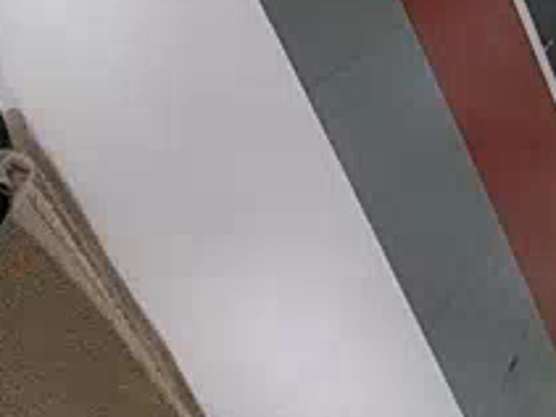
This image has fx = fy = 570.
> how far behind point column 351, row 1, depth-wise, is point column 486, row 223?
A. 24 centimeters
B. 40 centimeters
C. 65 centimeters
B. 40 centimeters
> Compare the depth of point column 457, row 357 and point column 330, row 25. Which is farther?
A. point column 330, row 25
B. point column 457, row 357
B. point column 457, row 357
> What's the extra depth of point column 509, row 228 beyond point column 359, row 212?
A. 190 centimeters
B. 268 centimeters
A. 190 centimeters
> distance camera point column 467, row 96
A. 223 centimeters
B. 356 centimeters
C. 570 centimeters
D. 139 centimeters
A. 223 centimeters
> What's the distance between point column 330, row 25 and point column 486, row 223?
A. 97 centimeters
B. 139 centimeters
A. 97 centimeters
